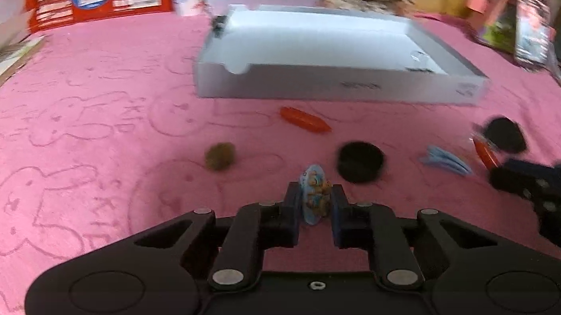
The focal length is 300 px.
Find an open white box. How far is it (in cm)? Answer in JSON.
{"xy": [339, 55], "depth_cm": 36.4}
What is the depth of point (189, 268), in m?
0.065
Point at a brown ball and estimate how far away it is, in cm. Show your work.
Pixel: (219, 156)
Edge pixels: (217, 143), (223, 171)
Span in the image = sqrt((223 - 217)^2 + (171 - 143)^2) = 29 px
Physical span ≈ 1.9 cm
Depth = focal length * physical span / span in the image = 300 * 1.9 / 29 = 19.7 cm
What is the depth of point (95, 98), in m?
0.235
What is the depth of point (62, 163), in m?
0.162
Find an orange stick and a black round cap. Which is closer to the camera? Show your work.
Orange stick: at (304, 120), depth ≈ 23.2 cm
Black round cap: at (360, 162), depth ≈ 20.1 cm
Depths: 20.1 < 23.2
Closer to the camera: black round cap
